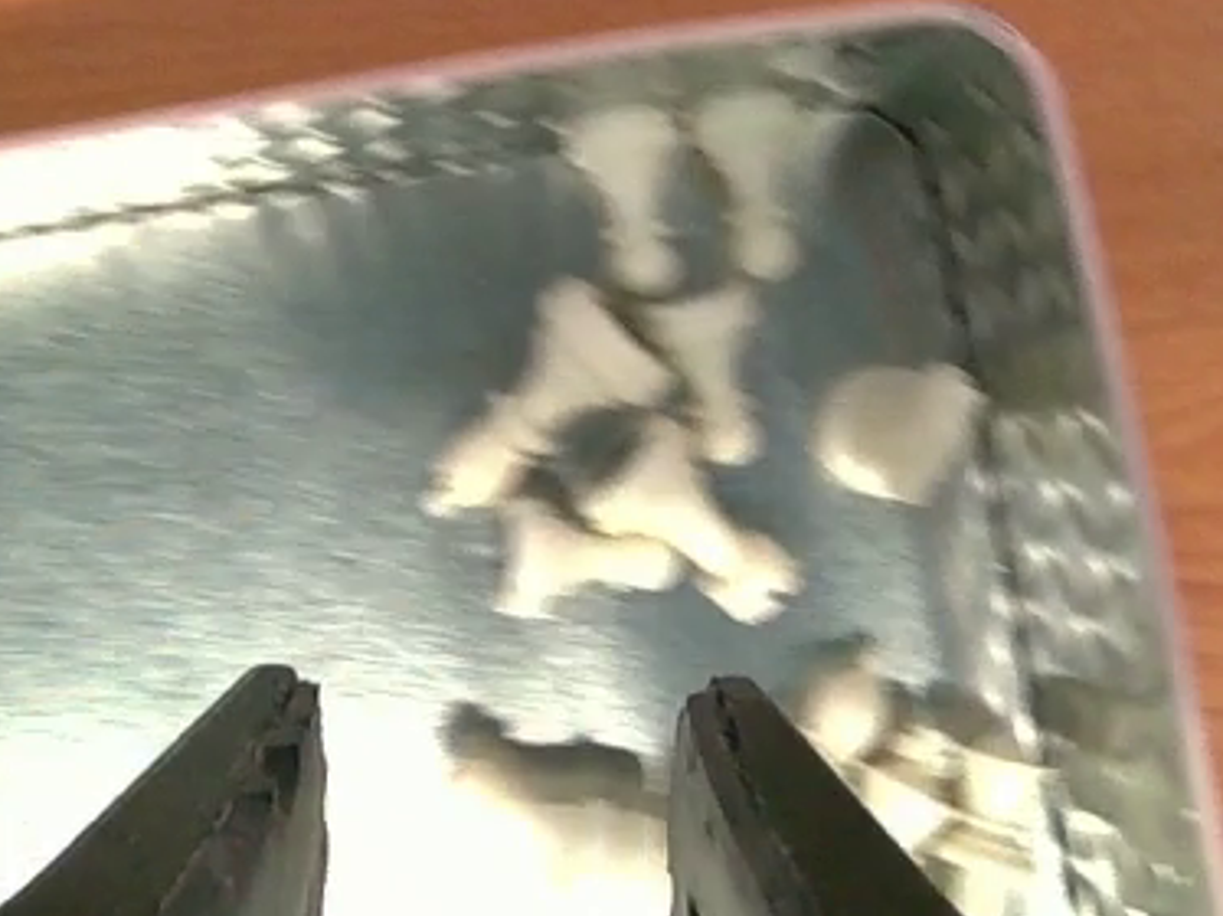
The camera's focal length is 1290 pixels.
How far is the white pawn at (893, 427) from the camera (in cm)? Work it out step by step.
Physical size ≈ 1.8 cm
Edges: (868, 496), (916, 370)
Size in the image = √((916 - 868)² + (496 - 370)²) = 135 px
Depth = focal length · physical size / size in the image = 1290 · 1.8 / 135 = 17.2 cm
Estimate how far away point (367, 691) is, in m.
0.18
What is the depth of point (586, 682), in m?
0.18
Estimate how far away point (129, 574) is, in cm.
18.2
